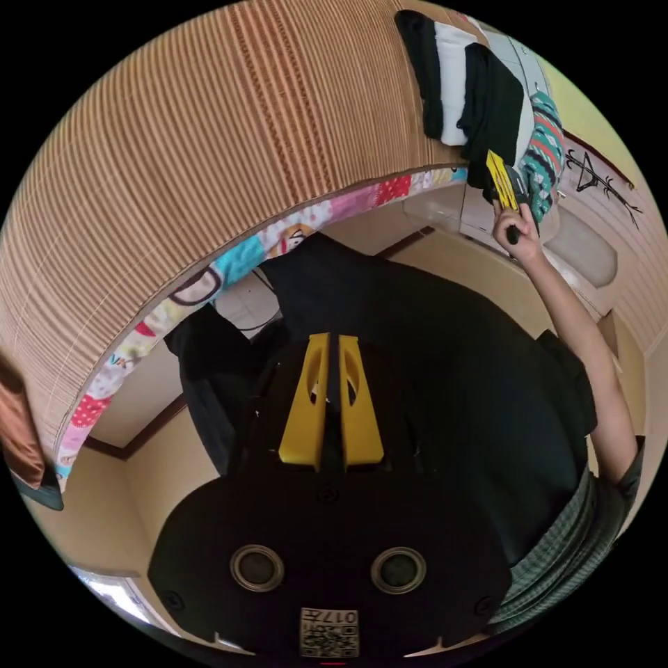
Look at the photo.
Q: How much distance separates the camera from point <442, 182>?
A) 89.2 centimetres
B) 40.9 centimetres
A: B
